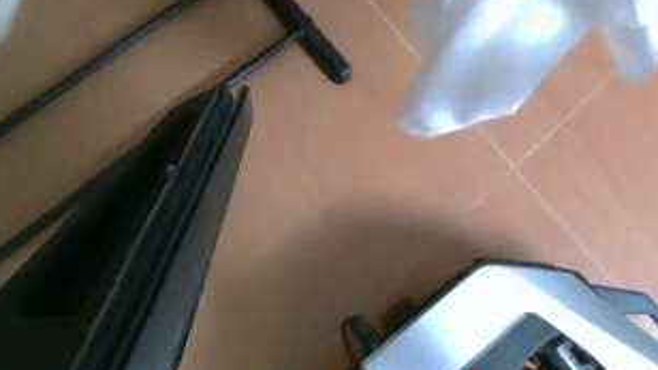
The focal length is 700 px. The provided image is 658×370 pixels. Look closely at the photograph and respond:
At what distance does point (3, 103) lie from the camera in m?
1.278

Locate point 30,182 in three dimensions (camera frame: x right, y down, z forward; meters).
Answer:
(-0.483, -0.008, 1.260)

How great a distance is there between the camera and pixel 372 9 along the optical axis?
1349 millimetres

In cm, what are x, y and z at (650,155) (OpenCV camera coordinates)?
(65.2, -5.9, 133.8)

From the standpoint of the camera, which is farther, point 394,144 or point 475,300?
point 394,144

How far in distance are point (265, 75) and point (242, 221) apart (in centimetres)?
26.9

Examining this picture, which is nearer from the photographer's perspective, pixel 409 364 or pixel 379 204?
pixel 409 364

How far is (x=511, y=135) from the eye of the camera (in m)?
1.324

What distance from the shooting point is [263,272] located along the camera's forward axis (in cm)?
125.9

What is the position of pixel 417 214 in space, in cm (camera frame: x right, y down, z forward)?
(16.7, 5.3, 128.9)

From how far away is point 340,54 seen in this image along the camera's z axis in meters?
1.324

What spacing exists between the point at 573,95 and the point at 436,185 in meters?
0.343

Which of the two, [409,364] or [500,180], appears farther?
[500,180]

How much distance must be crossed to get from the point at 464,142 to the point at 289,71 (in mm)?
353

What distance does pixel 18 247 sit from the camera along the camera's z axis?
1.232 meters

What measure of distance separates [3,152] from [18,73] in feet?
0.454

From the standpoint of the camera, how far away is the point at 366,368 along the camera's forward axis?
995 millimetres

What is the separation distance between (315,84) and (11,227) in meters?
0.552

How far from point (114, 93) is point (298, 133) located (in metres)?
0.322

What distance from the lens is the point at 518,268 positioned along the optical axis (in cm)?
102.1

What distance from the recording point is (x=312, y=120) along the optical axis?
130.6 centimetres
